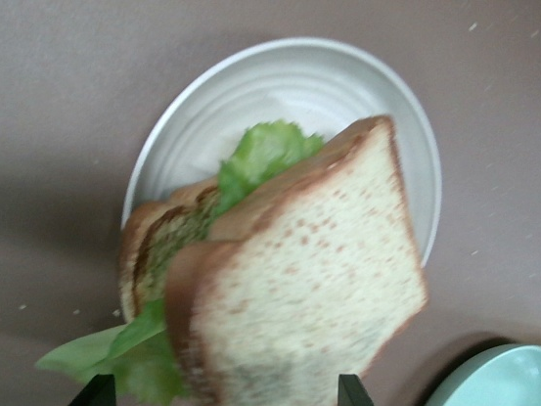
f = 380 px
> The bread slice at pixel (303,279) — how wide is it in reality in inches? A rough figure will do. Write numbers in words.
Five inches.
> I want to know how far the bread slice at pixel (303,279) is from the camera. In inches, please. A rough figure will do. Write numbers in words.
Six inches.
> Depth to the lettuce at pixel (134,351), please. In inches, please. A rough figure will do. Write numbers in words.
Six inches.
